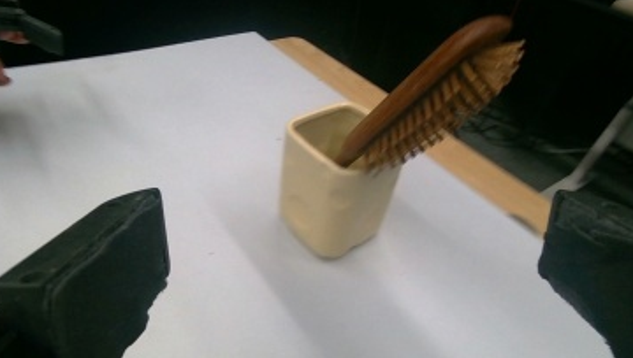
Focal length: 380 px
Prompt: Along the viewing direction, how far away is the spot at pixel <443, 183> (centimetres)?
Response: The spot at pixel <443, 183> sits about 45.1 cm away.

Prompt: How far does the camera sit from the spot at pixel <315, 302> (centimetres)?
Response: Around 31.7 cm.

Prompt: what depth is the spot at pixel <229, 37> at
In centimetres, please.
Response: It's 67.3 cm away.

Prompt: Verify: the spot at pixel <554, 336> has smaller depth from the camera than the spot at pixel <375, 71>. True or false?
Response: True

